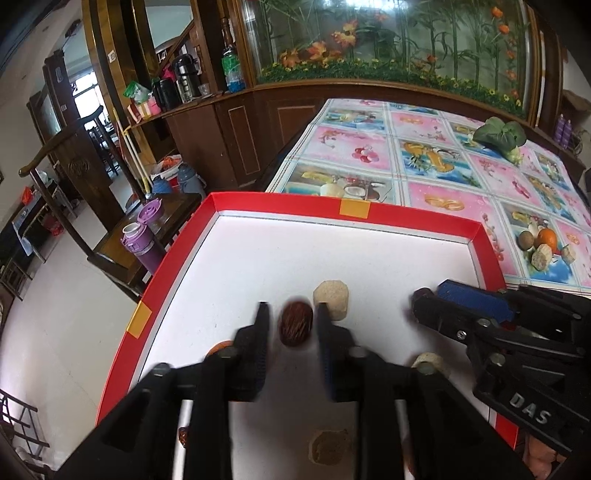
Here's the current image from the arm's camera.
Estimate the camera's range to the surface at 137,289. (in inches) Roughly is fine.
Approx. 23 in
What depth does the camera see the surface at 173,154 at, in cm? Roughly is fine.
Approx. 160 cm
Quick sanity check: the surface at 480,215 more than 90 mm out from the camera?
Yes
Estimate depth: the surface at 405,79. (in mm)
Approx. 870 mm
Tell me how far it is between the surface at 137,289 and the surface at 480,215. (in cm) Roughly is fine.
Approx. 81 cm
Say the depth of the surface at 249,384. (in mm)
Approx. 68 mm
